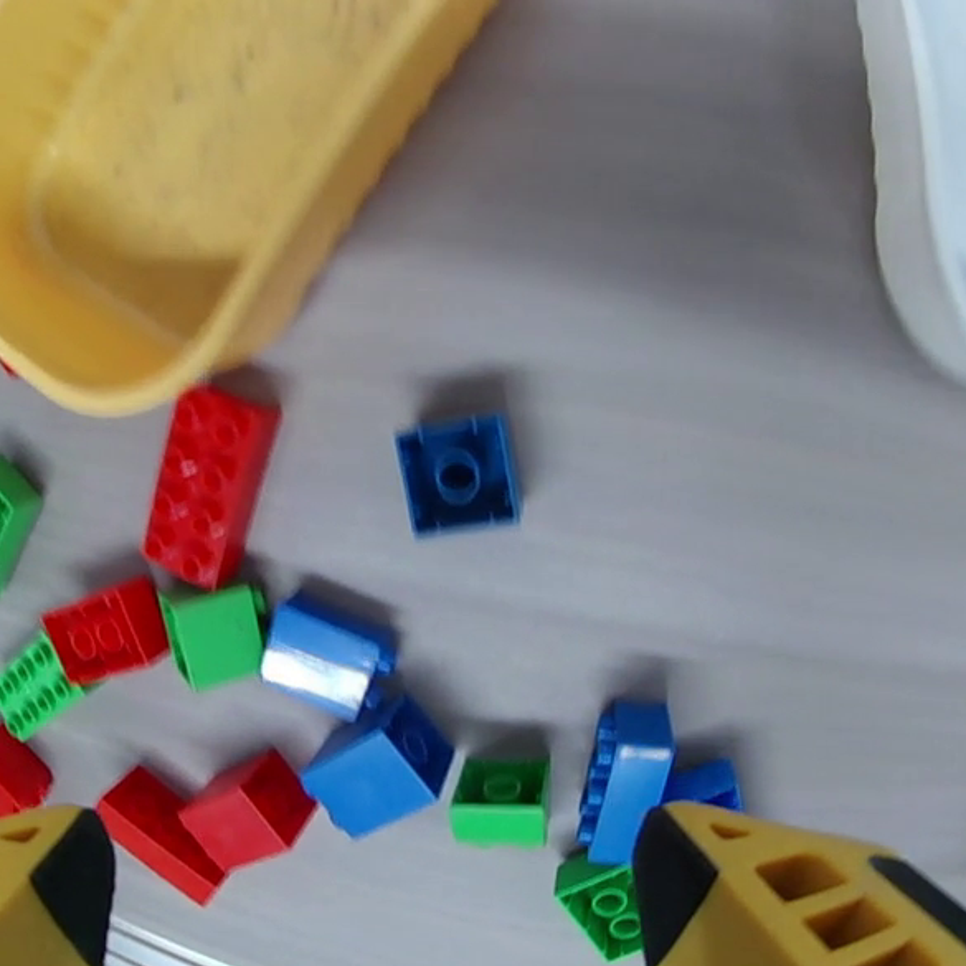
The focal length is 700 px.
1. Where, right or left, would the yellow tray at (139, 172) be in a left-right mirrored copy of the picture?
Right
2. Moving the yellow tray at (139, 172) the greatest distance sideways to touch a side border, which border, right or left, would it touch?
Right
